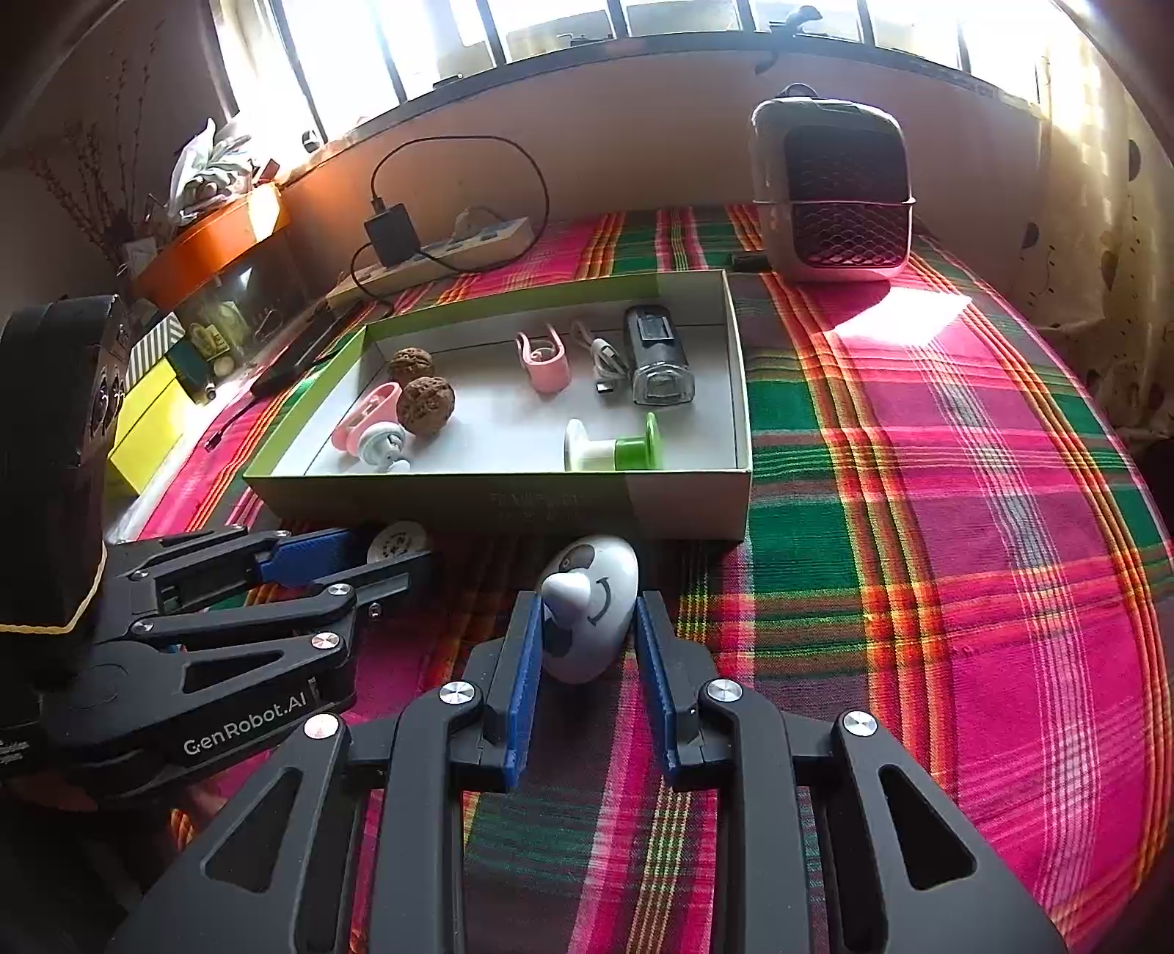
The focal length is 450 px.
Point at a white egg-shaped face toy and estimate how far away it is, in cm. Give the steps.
Pixel: (588, 584)
Opposite edges: (586, 537), (594, 677)
Apparent span = √((594 − 586)² + (677 − 537)²) = 140 px
Actual span ≈ 4.1 cm
Distance = focal length × actual span ÷ apparent span = 450 × 4.1 ÷ 140 = 13.2 cm
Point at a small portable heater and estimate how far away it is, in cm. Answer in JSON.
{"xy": [833, 200], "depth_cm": 20.3}
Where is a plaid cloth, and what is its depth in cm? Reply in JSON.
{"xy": [952, 561], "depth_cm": 11.9}
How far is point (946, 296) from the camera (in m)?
0.229
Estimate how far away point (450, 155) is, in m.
0.421
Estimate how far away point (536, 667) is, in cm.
9.7
